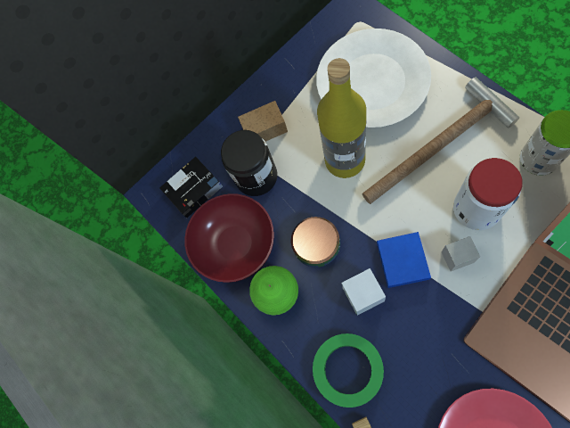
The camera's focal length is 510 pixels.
**Question:** What's nearer the camera in this picture, the spot at (43, 185) or the can @ (548, 144)?
**Answer:** It's the can @ (548, 144).

**Question:** What's the camera's distance to the box @ (191, 187) (cm)?
**Answer:** I'd say 95.9 centimetres.

**Question:** Tell me the distance from the viewpoint to the jar @ (487, 193). Measure in cm.
**Answer:** Approximately 76.8 centimetres.

**Question:** What is the distance between the camera and the spot at (539, 415) (cm)?
**Answer:** Close to 77.1 centimetres.

**Question:** Say the depth of the spot at (7, 35). Measure in cm.
**Answer:** Roughly 69.0 centimetres from the viewpoint.

**Question:** depth from camera for the spot at (466, 203)
Measure in cm.
**Answer:** The spot at (466, 203) sits about 81.7 centimetres away.

**Question:** When you look at this picture and think about how far things are from the camera, which would you say is nearer, the spot at (422, 160) or the spot at (333, 102)?
**Answer:** The spot at (333, 102) is nearer the lens.

